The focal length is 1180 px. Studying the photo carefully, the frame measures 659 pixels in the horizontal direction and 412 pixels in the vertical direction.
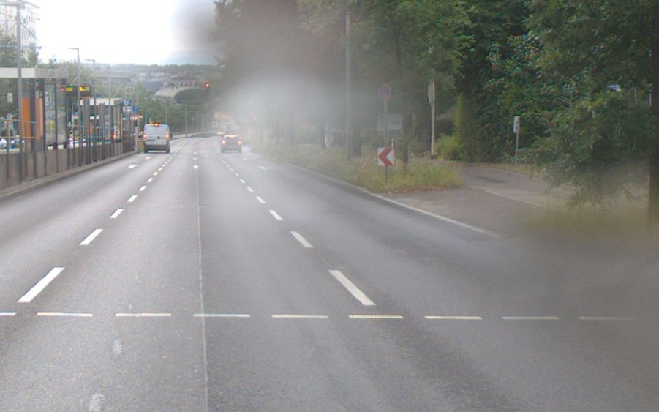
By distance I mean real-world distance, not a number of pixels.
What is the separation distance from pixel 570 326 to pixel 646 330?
620 mm

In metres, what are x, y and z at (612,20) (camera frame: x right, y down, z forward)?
(3.92, -2.47, 16.73)

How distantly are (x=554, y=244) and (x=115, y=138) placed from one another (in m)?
60.0

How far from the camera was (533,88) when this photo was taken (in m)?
48.1

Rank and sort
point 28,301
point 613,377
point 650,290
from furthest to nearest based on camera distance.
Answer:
point 650,290
point 28,301
point 613,377

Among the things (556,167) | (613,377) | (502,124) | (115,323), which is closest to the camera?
(613,377)

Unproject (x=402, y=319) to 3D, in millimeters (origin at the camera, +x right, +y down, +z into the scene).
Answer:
(639, 946, 10569)

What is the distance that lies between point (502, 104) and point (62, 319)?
40.2m

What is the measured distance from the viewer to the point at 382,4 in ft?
119

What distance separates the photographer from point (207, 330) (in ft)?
31.6

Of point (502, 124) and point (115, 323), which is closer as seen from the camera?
point (115, 323)

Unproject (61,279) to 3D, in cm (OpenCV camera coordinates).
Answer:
(-296, 79, 1292)

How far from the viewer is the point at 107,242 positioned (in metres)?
17.4

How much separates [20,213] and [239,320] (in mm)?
14804

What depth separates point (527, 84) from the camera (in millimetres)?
48415

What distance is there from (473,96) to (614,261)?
36953 millimetres

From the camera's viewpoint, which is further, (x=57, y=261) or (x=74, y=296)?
(x=57, y=261)

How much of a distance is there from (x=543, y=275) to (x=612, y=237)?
304 centimetres

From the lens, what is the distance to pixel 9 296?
37.8 ft

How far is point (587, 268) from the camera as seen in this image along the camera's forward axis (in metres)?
14.9

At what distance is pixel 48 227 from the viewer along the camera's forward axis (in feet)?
65.7

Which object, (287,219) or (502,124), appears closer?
(287,219)

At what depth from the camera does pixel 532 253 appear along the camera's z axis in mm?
16817
